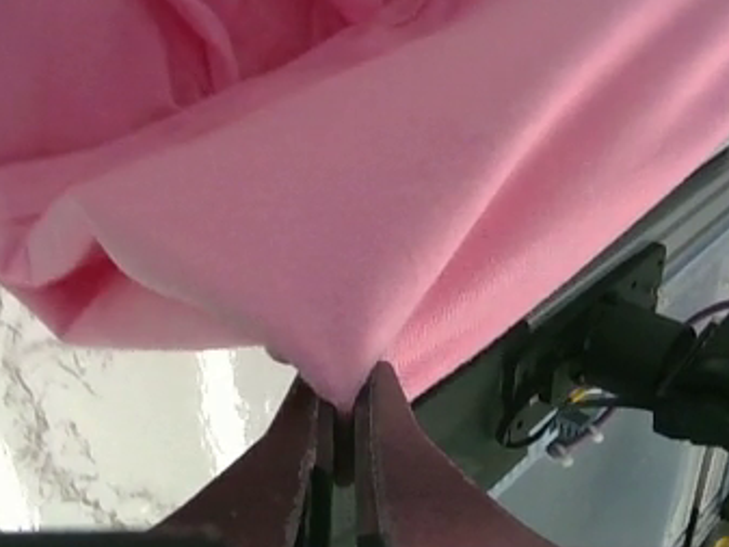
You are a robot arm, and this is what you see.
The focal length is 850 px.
(1) Depth estimate for the spot at <695, 491>, please. Give it in mm.
Solution: 1024
(2) Depth to the spot at <639, 347>, please. Give it in mm.
Solution: 545
(3) how far is the spot at <171, 212> from the spot at <40, 35> in real life
Give it in mm.
Solution: 111
(4) Give me the range from the camera to the spot at <102, 148>. Give it in mm.
Solution: 252
(5) Tell me how far into the scene the spot at <171, 212> sits, measured from the camera. Give it in mm.
Solution: 156
(6) What is the distance between the camera and the spot at <403, 163>? Give it in mm.
Solution: 160
(7) From where the camera sits, does the spot at <40, 35> lie nearer than the spot at <526, 182>?
Solution: no
(8) In the actual world, the spot at <526, 182> is how far from the spot at <695, 491>? Give it in mm.
Solution: 959
